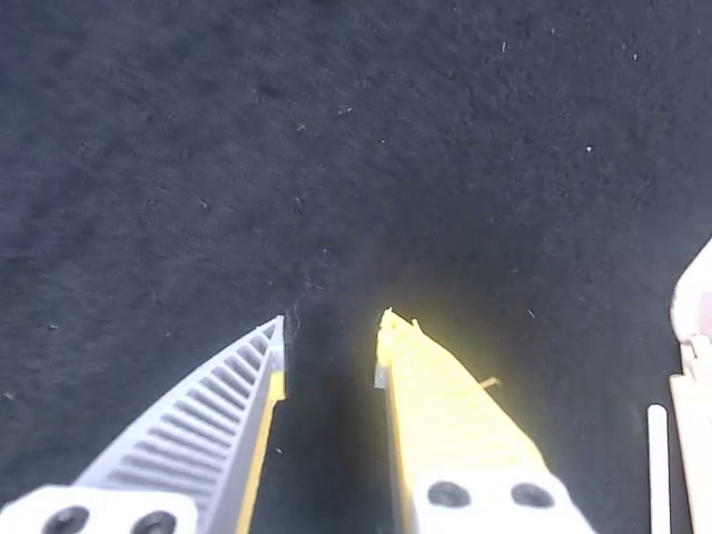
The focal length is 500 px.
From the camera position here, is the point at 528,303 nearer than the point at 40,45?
No

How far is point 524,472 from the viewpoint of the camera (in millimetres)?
82

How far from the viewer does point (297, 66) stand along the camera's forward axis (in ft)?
0.471

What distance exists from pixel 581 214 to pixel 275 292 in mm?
107

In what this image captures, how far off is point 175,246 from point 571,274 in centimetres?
12.7

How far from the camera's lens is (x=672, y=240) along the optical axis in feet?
0.603

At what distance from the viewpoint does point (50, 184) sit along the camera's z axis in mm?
125

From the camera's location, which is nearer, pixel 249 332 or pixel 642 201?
pixel 249 332

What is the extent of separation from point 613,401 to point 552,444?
0.092 ft

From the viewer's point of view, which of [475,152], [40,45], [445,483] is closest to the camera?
[445,483]

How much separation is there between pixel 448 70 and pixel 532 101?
3.1cm

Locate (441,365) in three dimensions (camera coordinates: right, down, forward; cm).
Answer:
(2.2, 2.4, 11.4)

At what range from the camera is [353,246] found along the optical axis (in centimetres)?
14.8

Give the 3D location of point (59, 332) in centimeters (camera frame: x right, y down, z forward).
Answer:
(-7.0, 1.8, 12.6)

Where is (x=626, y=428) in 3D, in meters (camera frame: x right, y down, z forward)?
(0.099, 0.059, 0.177)

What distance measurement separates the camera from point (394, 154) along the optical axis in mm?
152

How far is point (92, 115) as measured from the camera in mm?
128

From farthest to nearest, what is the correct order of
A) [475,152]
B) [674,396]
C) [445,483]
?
[674,396] > [475,152] > [445,483]

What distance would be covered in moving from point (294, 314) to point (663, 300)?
135 millimetres

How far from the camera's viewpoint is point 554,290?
169 mm

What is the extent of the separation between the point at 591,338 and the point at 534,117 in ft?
0.253

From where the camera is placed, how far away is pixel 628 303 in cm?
17.8

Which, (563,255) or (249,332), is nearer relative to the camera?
(249,332)
